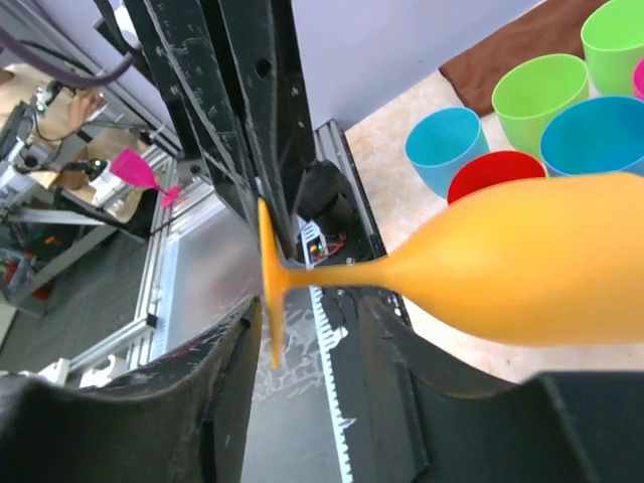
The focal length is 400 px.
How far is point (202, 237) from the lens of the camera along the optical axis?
911mm

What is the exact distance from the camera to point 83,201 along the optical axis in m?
1.62

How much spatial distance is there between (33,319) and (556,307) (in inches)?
168.95

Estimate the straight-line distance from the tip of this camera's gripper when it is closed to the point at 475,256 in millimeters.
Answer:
67

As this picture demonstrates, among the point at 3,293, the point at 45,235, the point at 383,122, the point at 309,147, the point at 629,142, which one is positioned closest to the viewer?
the point at 309,147

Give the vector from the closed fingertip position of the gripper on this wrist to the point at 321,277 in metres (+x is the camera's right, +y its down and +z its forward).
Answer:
(0.004, -0.006, 0.029)

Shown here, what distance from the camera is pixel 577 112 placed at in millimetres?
341

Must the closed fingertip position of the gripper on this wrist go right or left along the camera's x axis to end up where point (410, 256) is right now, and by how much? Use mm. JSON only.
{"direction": "right", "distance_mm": 42}

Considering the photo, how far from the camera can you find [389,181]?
666mm

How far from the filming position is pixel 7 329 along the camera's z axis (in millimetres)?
3615

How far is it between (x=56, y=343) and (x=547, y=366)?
11.156 ft

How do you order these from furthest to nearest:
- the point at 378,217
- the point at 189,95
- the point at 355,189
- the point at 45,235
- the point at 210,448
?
the point at 45,235
the point at 355,189
the point at 378,217
the point at 189,95
the point at 210,448

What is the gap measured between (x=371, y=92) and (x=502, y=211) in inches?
29.20

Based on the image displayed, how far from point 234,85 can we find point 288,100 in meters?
0.04

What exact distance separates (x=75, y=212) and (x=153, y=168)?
182.5 centimetres

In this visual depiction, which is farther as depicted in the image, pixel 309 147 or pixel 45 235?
pixel 45 235

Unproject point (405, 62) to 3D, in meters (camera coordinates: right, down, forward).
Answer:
(0.168, -0.369, 0.794)

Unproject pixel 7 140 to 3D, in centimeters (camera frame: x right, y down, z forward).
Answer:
(-53.7, -17.9, 66.6)

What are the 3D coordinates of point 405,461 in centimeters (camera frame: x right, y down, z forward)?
(1.7, 4.5, 8.1)

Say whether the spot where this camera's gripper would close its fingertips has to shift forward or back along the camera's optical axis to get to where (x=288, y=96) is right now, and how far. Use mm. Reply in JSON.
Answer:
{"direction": "forward", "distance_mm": 49}

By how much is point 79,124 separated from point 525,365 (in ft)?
2.83

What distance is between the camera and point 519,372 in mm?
405

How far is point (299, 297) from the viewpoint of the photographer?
0.64m

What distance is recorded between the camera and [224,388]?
0.09 m

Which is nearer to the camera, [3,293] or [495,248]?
[495,248]

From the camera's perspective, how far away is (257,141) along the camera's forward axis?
0.544 feet

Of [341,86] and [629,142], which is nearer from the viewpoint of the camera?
[629,142]
